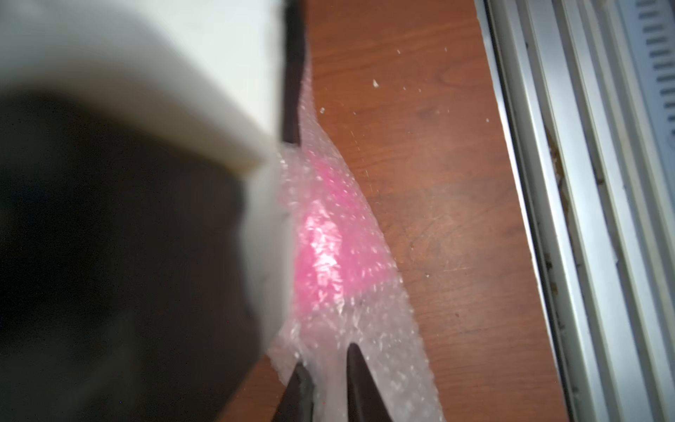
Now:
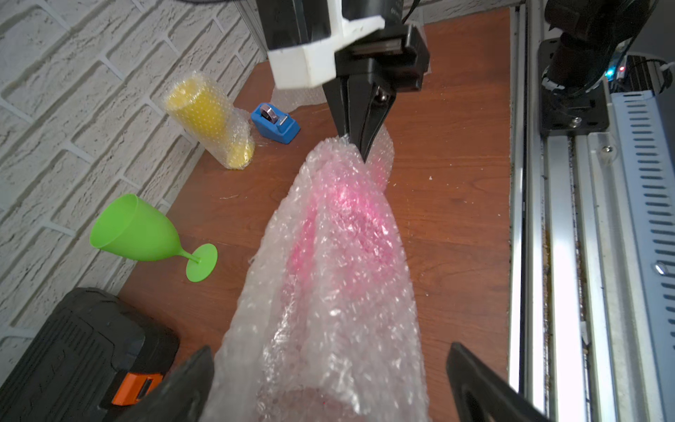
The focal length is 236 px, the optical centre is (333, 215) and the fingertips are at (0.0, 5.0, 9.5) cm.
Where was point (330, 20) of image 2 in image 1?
out of view
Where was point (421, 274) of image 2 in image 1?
[411, 248]
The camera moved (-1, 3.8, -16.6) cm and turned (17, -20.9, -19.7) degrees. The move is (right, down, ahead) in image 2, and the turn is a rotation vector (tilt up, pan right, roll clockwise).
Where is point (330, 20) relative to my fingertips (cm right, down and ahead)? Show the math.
Same point in image 1: out of view, so can't triangulate
Depth ≈ 13.9 cm
Right of the camera ≈ -0.1 cm
Down from the camera ≈ -10.8 cm
Offset = (right, down, depth) − fingertips = (-0.1, -10.8, 13.9) − (0.0, 5.0, 9.5) = (-0.1, -15.8, 4.4) cm
Between the fingers? no
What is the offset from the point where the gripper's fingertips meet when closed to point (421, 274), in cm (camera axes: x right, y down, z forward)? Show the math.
Same point in image 1: (411, 248)
Lens distortion: small
With the camera's turn undone = (411, 248) rotated by (-17, 20.9, 19.7) degrees = (505, 395)
Parallax in y = 395 − 274 = 121 px
Pixels from centre = 395 − 215 = 180 px
Depth = (focal length × move down − pixels from centre × move ahead) / parallax = (236 × 3.8 − 180 × (-16.6)) / 121 = (896.8 − (-2988)) / 121 = 3884.8 / 121 = 32.1 cm
Right of the camera ≈ 12.0 cm
Down from the camera ≈ 7.5 cm
Offset = (right, down, depth) − fingertips = (12.0, 7.5, 32.1) − (0.0, 5.0, 9.5) = (12.0, 2.5, 22.6) cm
Between the fingers? no
